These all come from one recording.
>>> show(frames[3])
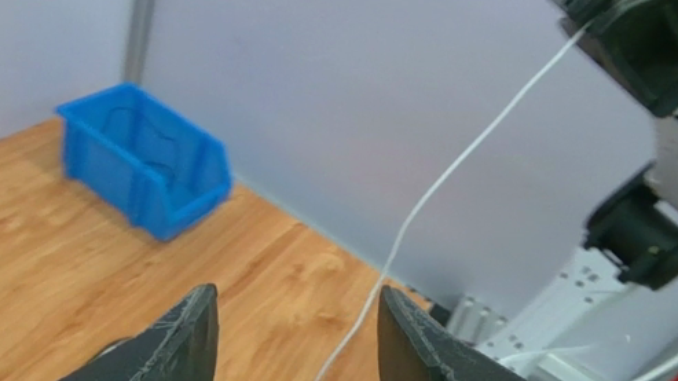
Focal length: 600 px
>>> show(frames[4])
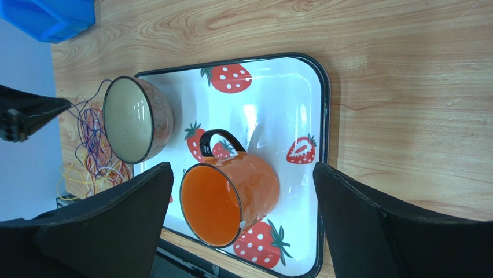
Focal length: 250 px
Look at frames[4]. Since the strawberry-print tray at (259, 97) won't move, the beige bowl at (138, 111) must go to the right in the image to meet it.
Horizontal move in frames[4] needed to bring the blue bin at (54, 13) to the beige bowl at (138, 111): right.
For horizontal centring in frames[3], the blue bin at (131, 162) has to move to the right.
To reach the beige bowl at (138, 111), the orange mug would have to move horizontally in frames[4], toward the left.
